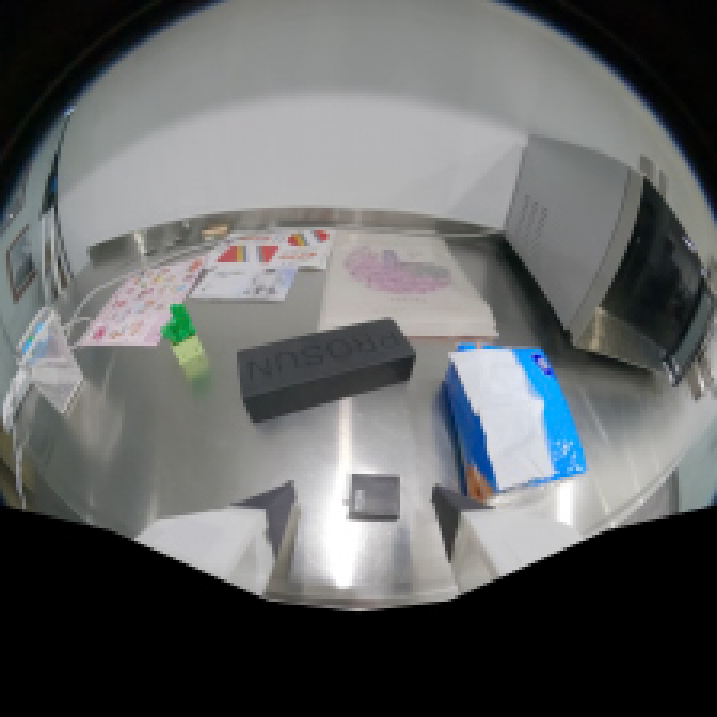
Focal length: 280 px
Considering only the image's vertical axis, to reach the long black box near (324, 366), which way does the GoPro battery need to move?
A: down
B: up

B

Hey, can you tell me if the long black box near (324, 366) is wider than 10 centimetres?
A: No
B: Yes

A

